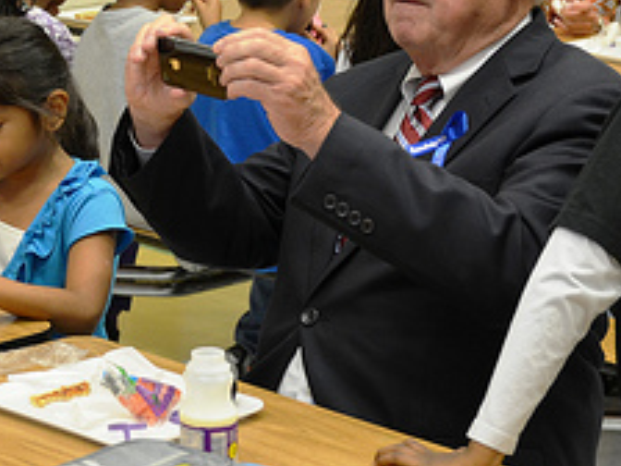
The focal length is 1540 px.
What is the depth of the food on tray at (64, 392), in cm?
205.5
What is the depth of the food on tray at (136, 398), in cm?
199.2
